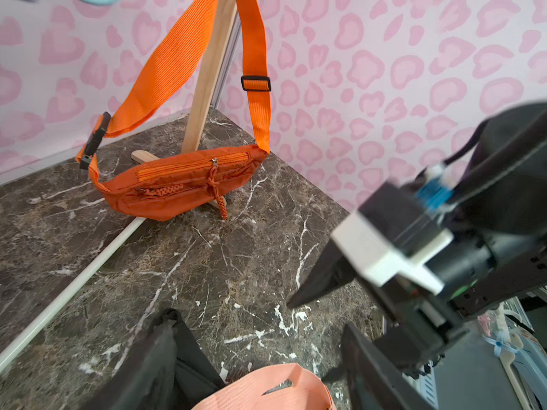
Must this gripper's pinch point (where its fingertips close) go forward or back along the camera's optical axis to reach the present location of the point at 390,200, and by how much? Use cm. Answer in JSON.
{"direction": "forward", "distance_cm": 3.4}

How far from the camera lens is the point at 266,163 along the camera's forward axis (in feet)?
2.315

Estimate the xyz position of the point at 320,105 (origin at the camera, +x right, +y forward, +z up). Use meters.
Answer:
(0.139, 0.708, 0.284)

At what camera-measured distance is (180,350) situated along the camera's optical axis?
0.986 feet

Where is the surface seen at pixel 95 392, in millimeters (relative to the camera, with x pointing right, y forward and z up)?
(-208, 253, -206)

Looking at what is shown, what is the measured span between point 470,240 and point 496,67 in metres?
0.582

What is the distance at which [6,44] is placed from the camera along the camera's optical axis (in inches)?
10.87

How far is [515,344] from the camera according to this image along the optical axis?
706mm

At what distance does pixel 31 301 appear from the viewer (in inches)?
10.61

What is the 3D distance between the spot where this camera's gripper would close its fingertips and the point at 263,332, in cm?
33.6

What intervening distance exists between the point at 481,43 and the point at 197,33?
0.631 m

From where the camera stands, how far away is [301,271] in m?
0.515

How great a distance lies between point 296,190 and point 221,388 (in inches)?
19.46

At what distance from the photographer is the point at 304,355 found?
40.6cm

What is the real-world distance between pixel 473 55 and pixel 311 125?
39.1 centimetres

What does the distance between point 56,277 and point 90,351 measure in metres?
0.108

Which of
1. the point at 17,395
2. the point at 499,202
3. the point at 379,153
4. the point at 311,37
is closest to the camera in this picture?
the point at 499,202

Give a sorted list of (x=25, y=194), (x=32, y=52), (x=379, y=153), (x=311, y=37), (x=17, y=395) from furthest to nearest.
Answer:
(x=379, y=153)
(x=311, y=37)
(x=25, y=194)
(x=32, y=52)
(x=17, y=395)

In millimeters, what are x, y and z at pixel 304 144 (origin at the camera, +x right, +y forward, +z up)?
(101, 787, 192)

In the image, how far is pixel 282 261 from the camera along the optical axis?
0.507 metres

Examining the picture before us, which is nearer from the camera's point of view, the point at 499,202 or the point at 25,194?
the point at 499,202

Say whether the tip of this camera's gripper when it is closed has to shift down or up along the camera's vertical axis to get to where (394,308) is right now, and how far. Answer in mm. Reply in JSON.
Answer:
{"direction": "down", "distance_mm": 20}

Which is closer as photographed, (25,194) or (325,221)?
(25,194)

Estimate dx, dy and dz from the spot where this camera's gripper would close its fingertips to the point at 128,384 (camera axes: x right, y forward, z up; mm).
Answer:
(-32, -36, 5)

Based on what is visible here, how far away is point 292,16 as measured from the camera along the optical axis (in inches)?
24.62

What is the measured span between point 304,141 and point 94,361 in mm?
717

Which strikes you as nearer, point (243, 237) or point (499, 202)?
point (499, 202)
